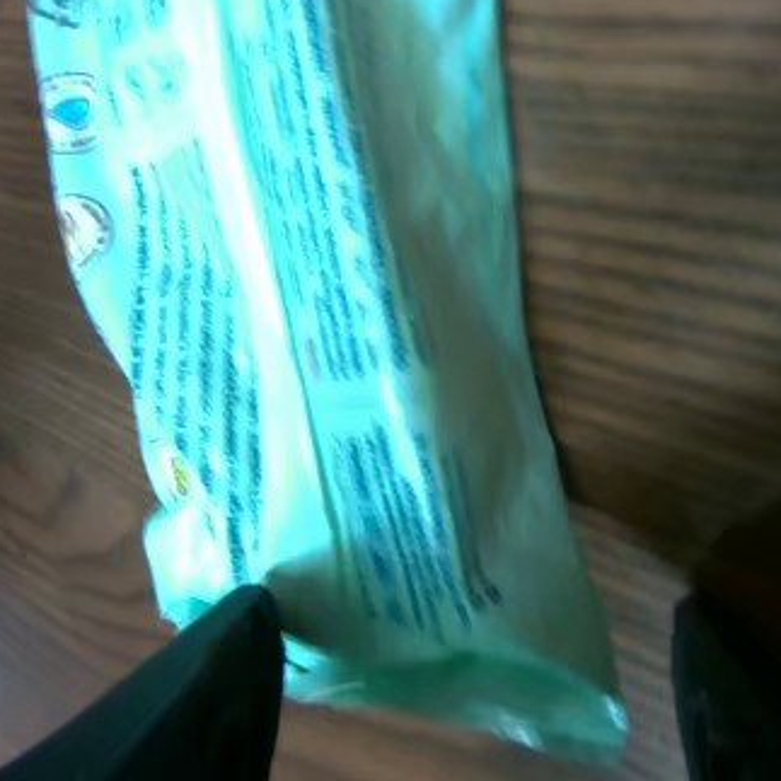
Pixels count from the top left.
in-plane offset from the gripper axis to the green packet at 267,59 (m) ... left 0.02; up 0.06
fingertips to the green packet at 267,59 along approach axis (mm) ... 16
